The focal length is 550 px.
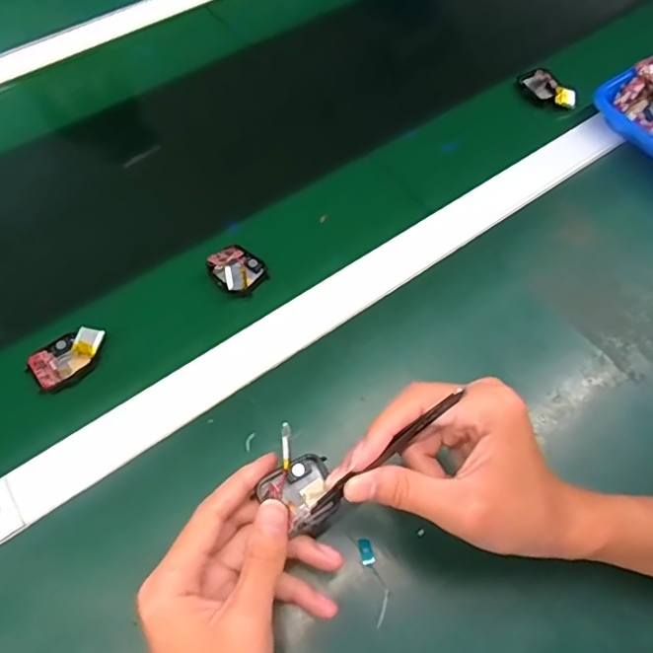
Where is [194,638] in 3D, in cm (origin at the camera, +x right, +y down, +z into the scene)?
(-6.2, 14.8, 26.2)

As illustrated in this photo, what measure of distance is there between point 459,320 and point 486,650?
228 mm

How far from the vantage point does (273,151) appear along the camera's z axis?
149.0 centimetres

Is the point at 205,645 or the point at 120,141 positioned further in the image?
the point at 120,141

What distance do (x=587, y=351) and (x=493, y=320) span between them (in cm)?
7.5

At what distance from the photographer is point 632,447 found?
0.391 meters

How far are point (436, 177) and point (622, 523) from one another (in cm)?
33.0

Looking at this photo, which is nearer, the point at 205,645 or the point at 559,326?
the point at 205,645

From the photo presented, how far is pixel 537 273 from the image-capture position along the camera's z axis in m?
0.462

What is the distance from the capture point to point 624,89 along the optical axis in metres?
0.533

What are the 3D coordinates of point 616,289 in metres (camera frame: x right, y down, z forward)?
(0.243, -0.031, 0.462)

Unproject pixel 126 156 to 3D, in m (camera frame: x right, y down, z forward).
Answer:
(-0.411, -0.350, 1.138)

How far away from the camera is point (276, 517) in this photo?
0.967 feet

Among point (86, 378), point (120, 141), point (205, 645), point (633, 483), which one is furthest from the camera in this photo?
point (120, 141)

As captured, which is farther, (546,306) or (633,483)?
(546,306)

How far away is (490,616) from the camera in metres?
0.340

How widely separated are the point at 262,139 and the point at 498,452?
4.384 ft

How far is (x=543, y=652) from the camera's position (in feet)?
1.084

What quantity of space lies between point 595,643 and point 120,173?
111.4 centimetres

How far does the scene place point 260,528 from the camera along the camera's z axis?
29.4 cm

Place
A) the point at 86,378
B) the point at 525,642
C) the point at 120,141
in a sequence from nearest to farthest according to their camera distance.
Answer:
the point at 525,642 → the point at 86,378 → the point at 120,141

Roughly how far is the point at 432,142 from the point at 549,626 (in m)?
0.401

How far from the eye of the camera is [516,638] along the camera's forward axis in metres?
0.334
